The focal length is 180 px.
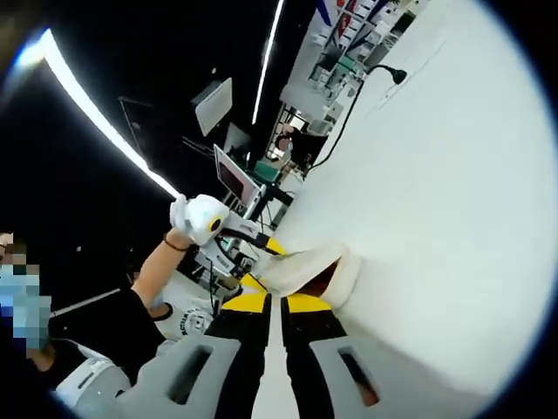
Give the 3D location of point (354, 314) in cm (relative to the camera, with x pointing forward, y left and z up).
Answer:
(10.1, -5.2, -7.1)

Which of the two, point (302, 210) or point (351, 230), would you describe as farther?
point (302, 210)

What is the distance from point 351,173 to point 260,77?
4.58 meters

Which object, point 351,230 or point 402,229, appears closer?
point 402,229

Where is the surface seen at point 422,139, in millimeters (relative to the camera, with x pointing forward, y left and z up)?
(123, -136, 66)

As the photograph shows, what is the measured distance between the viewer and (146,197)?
2837 millimetres

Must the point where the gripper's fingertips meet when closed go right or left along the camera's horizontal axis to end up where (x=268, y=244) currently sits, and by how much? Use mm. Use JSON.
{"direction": "left", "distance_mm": 27}

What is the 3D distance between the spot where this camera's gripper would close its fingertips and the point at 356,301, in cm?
4.9

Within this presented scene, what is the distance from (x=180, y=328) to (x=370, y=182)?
0.79 metres

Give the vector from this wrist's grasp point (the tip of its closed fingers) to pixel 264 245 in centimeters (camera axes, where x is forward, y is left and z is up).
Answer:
(18.5, 3.3, -0.8)

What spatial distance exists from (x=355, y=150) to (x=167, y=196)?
405.6 centimetres

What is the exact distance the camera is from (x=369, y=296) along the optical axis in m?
0.10

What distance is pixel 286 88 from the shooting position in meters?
5.05

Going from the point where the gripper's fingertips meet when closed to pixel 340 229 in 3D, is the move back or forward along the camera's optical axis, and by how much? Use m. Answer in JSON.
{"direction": "forward", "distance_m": 0.074}

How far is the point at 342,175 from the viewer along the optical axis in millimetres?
312

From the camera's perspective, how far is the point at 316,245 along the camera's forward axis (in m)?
0.24

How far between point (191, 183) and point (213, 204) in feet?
14.02

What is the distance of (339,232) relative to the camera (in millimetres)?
198

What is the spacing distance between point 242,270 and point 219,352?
0.25m

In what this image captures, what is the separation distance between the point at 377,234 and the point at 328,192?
20.3 centimetres

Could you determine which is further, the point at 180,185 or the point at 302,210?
the point at 180,185

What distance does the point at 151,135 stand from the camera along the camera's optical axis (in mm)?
609

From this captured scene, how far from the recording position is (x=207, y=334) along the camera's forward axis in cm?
6.0

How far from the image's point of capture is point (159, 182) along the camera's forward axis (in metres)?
2.87

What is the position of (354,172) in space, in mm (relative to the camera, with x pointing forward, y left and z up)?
(259, -117, 56)

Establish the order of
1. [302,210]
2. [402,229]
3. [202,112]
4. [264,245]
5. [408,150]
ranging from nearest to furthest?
[402,229], [408,150], [264,245], [302,210], [202,112]

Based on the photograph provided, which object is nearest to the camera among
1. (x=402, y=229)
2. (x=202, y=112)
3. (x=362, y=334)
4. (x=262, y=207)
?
(x=362, y=334)
